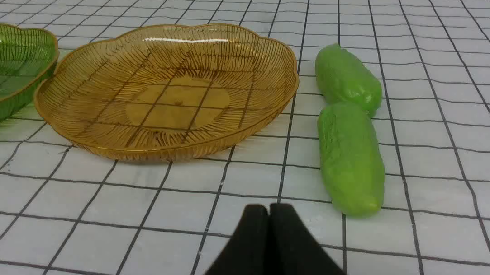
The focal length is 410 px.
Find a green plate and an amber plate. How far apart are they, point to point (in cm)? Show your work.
Green plate: pixel (8, 53), depth ~ 50.0 cm
Amber plate: pixel (159, 94), depth ~ 44.7 cm
Offset in the image plane ~ 20.2 cm
Depth offset = 50.0 - 44.7 = 5.3 cm
Distance = sqrt(offset in the image plane**2 + depth offset**2) = sqrt(20.2**2 + 5.3**2) = 20.9 cm
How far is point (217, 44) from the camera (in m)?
0.491
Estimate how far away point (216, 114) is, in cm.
41.3
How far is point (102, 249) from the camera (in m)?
0.284
